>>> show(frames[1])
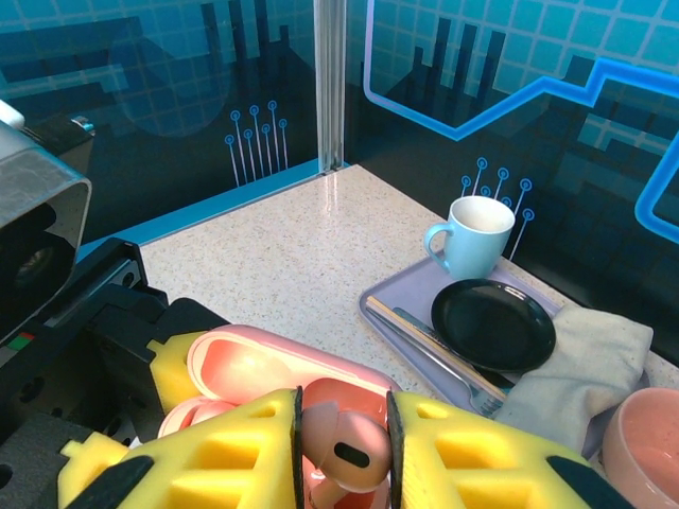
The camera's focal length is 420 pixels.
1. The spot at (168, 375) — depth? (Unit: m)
Close to 0.113 m.
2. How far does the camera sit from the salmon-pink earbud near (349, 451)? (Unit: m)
It's about 0.084 m away.
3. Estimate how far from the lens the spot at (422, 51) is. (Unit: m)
Estimated at 0.615 m.
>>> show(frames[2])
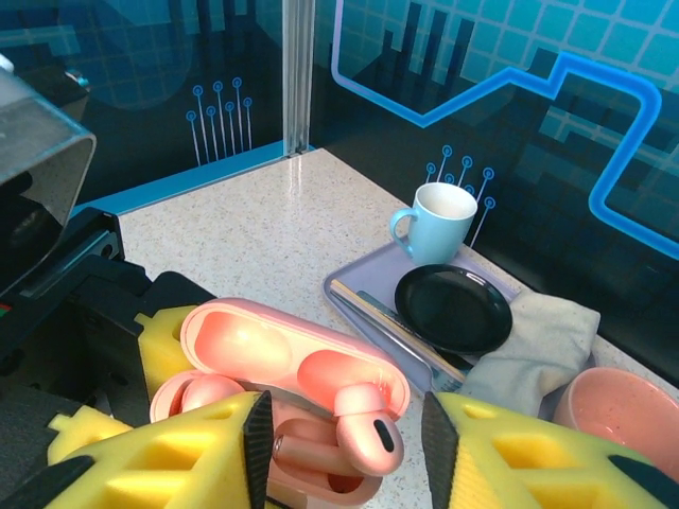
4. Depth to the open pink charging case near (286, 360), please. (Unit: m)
About 0.103 m.
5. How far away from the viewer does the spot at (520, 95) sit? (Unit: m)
About 0.509 m from the camera.
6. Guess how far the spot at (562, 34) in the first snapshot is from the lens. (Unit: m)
It's roughly 0.458 m from the lens.
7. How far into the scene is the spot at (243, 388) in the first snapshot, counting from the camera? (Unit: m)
Somewhere near 0.107 m.
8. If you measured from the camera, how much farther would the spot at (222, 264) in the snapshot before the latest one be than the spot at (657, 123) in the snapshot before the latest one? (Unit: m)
Roughly 0.196 m farther from the camera.
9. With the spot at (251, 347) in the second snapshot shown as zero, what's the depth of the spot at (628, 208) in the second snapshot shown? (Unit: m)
About 0.364 m further away.
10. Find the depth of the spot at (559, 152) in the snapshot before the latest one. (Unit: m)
0.513 m.
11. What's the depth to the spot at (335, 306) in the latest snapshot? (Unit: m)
0.528 m, roughly.
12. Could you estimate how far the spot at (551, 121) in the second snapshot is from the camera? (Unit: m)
It's about 0.493 m away.
